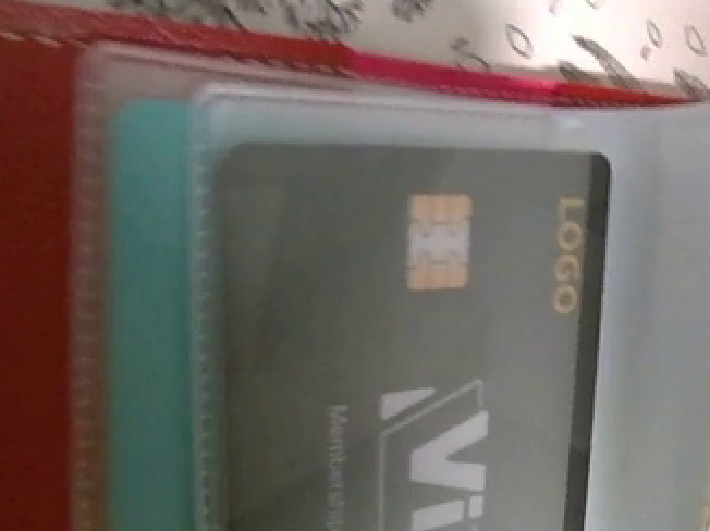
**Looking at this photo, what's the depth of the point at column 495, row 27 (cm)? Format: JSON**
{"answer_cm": 12.2}

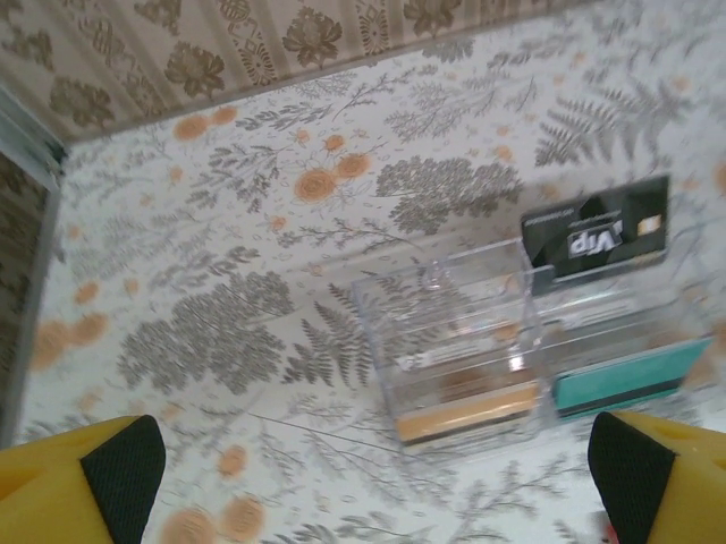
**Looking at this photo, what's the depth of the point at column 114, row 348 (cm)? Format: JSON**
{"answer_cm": 37.6}

